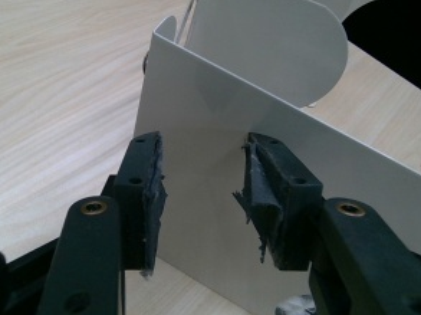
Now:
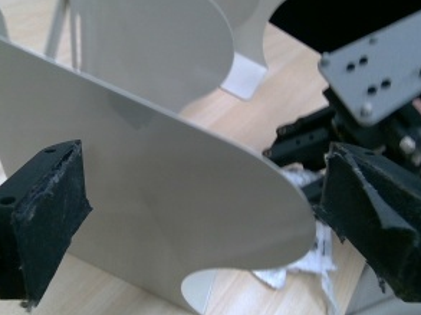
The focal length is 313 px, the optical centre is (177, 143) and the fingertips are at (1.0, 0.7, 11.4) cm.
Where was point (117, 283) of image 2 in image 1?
[201, 288]
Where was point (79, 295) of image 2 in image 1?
[168, 295]
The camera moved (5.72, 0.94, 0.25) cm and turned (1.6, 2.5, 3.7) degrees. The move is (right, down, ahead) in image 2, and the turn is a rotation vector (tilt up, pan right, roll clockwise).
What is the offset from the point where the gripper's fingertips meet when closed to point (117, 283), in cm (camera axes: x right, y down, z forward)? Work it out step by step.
Same point in image 1: (201, 288)
Lens distortion: small
Corrected for the turn = (201, 288) rotated by (-1.6, -2.5, -3.7) degrees = (197, 297)
Shift in x = 197 − 117 = 80 px
Pixels from centre = 197 − 177 = 20 px
Depth = (focal length × move right − pixels from centre × move ahead) ÷ shift = (313 × 5.72 − 20 × 0.25) ÷ 80 = (1790.36 − 5) ÷ 80 = 1785.36 ÷ 80 = 22.3 cm
Right of the camera = (x − centre x) × depth ÷ focal length = (117 − 177) × 22.3 ÷ 313 = -4.3 cm
Down from the camera = (y − centre y) × depth ÷ focal length = (283 − 143) × 22.3 ÷ 313 = 10.0 cm
From the fingertips = (right, down, depth) − fingertips = (-4.3, 10.0, 22.3) − (1.0, 0.7, 11.4) = (-5.3, 9.3, 10.9) cm
Between the fingers? no
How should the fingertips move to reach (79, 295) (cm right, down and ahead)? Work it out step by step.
Same point in image 1: (168, 295)
Lens distortion: small
Corrected for the turn = (168, 295) rotated by (-1.6, -2.5, -3.7) degrees = (164, 307)
Shift in x = 164 − 79 = 85 px
Pixels from centre = 164 − 177 = -13 px
Depth = (focal length × move right − pixels from centre × move ahead) ÷ shift = (313 × 5.72 − (-13) × 0.25) ÷ 85 = (1790.36 − (-3.25)) ÷ 85 = 1793.61 ÷ 85 = 21.1 cm
Right of the camera = (x − centre x) × depth ÷ focal length = (79 − 177) × 21.1 ÷ 313 = -6.6 cm
Down from the camera = (y − centre y) × depth ÷ focal length = (295 − 143) × 21.1 ÷ 313 = 10.2 cm
From the fingertips = (right, down, depth) − fingertips = (-6.6, 10.2, 21.1) − (1.0, 0.7, 11.4) = (-7.6, 9.5, 9.7) cm
Between the fingers? no
